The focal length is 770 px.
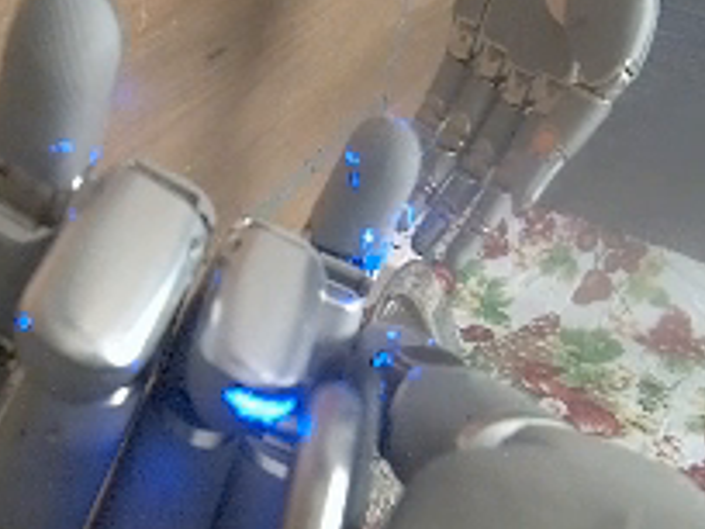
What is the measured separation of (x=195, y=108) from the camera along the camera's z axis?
451 millimetres

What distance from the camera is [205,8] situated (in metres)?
0.428

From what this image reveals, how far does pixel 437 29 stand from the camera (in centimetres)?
92.9

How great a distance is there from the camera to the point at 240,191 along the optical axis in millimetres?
548

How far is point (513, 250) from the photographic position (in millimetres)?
1127

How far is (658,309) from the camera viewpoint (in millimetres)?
1060

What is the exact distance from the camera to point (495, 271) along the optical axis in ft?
3.587

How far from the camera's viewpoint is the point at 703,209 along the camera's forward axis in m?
1.999

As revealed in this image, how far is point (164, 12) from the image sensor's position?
0.390m
